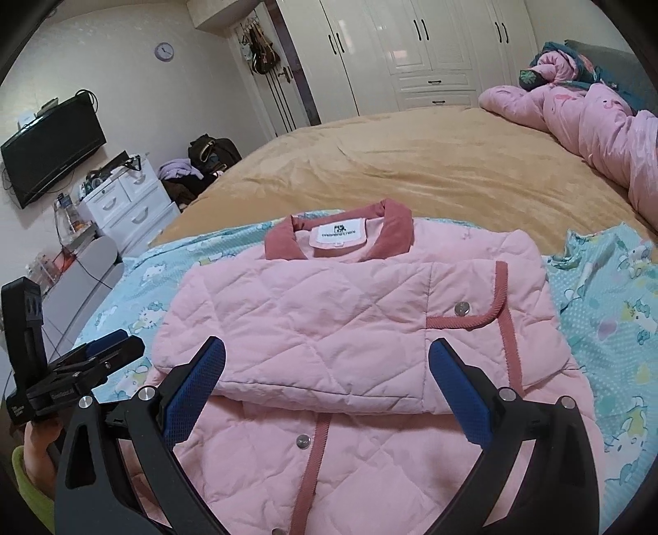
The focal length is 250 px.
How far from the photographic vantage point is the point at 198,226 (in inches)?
26.79

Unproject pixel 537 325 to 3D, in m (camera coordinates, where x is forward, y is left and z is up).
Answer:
(0.174, -0.200, -0.053)

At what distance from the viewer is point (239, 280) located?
310 millimetres

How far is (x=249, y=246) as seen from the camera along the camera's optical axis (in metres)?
0.49

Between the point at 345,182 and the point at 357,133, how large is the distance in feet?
1.95

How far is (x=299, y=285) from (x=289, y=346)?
0.240 ft

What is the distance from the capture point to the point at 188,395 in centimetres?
7.1

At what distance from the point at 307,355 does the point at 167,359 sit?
18.5 centimetres

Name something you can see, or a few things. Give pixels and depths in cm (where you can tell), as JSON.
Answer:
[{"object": "bunched pink quilt", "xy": [596, 119]}, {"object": "dark-pink collar", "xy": [396, 231], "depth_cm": 34.1}]

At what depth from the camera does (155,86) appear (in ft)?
4.56

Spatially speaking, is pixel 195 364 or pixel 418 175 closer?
pixel 195 364

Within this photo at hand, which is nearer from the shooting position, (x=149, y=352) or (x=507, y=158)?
(x=149, y=352)

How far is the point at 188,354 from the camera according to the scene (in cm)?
23.9

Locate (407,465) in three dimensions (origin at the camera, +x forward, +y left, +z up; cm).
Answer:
(14.5, -6.2, -15.2)

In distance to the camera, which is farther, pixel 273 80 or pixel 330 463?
pixel 273 80

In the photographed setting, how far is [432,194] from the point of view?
1.498ft

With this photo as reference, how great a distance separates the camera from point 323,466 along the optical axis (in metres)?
0.16

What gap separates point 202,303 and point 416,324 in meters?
0.27
